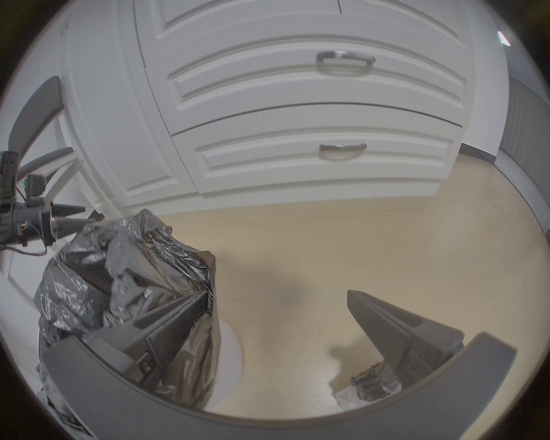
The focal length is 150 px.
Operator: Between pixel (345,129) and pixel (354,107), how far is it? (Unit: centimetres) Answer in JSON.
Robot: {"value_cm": 4.9}
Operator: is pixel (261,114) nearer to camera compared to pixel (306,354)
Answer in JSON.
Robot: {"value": false}
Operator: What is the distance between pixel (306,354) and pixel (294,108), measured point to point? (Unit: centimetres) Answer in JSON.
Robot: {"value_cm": 44.3}
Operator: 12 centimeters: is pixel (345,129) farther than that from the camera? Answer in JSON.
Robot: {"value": true}
